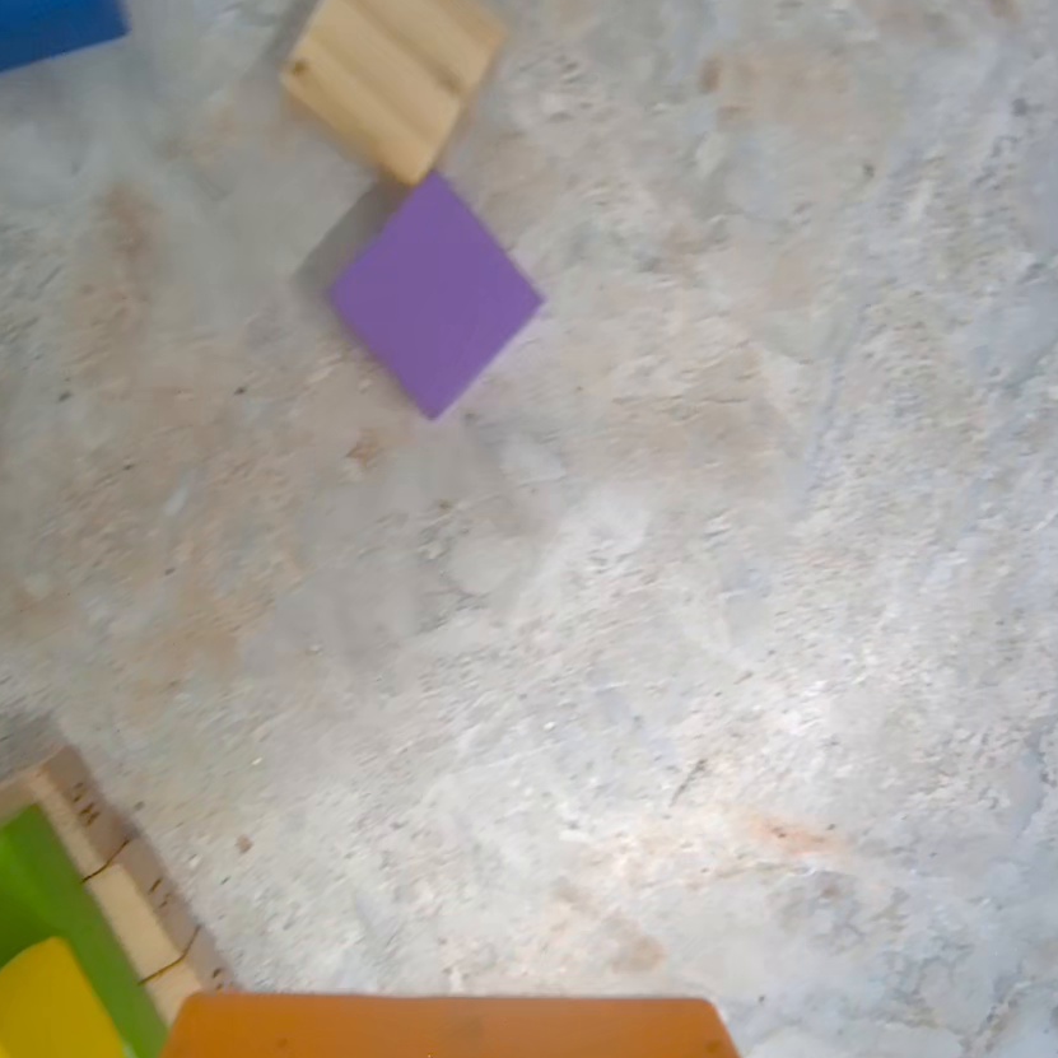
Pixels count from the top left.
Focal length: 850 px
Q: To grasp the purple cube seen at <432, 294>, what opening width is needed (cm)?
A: 3.0 cm
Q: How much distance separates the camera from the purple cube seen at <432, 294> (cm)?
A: It's about 15.9 cm away.
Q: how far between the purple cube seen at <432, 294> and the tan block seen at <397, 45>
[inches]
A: roughly 1.6 in
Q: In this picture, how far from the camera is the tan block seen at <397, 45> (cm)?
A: Estimated at 15.2 cm.
